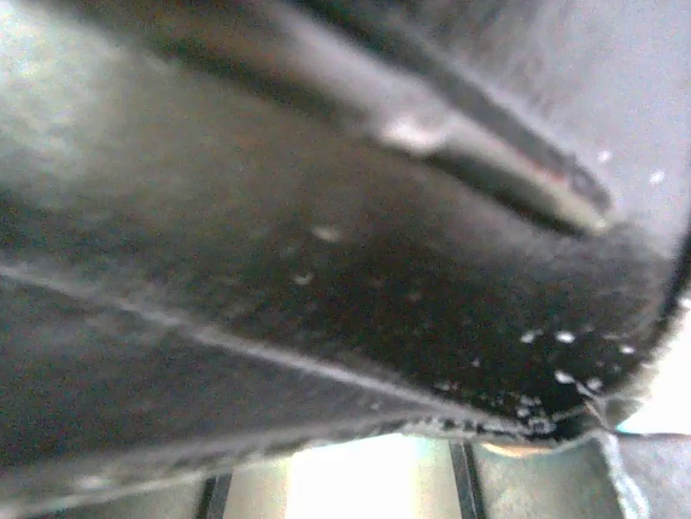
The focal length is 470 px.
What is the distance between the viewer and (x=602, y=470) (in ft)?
0.11

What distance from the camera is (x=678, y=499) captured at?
3.1 centimetres

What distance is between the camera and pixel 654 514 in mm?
29

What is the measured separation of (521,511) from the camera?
0.159 ft

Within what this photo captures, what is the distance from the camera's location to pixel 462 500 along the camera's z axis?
0.06m

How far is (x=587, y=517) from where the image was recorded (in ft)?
0.12

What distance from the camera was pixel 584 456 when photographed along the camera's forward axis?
3.5 centimetres
